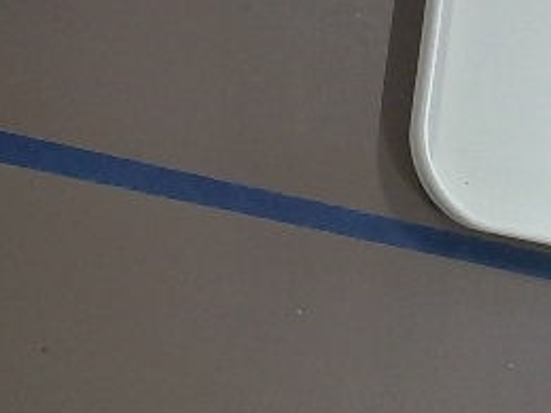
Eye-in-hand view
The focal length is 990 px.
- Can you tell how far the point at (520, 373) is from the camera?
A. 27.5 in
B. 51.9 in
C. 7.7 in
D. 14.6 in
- D.
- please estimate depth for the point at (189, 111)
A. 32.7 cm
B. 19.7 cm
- A.
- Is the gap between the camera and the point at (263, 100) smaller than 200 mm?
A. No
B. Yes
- A.
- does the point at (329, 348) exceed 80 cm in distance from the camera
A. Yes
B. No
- B.
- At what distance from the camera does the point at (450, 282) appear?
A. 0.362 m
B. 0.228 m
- A.
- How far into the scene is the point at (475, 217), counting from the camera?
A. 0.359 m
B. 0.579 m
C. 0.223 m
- A.
